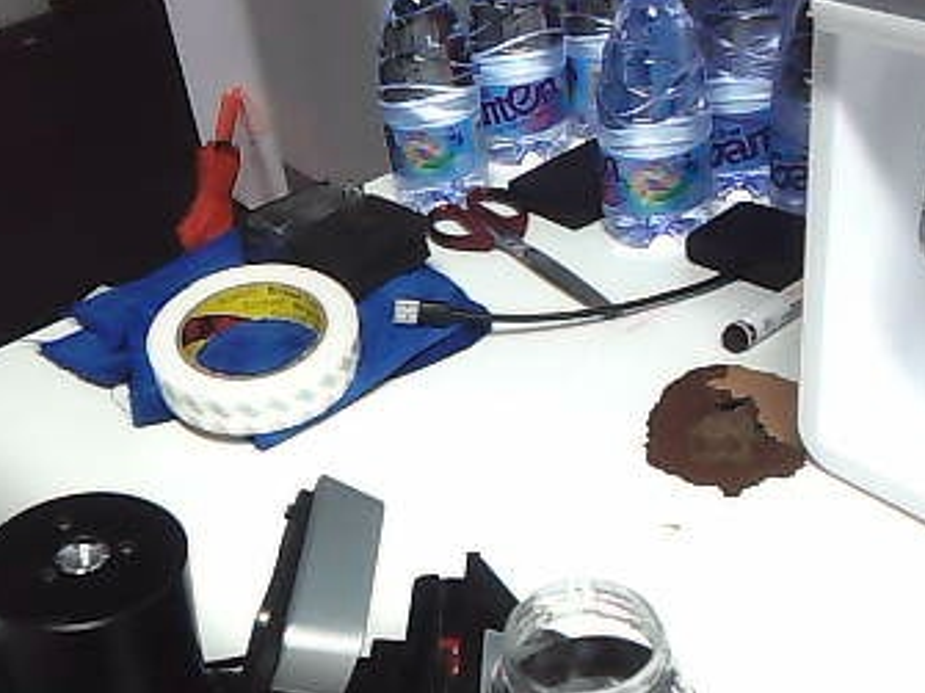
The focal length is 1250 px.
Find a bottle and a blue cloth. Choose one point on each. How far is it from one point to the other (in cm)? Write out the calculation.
Bottle: pixel (655, 186), depth ≈ 75.7 cm
Blue cloth: pixel (103, 352), depth ≈ 75.9 cm
Offset in the image plane ≈ 34.8 cm
Depth offset = 75.9 − 75.7 = 0.2 cm
Distance = √(offset in the image plane² + depth offset²) = √(34.8² + 0.2²) = 34.8 cm
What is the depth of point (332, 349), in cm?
66.7
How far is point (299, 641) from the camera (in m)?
0.332
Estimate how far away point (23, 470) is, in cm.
69.7
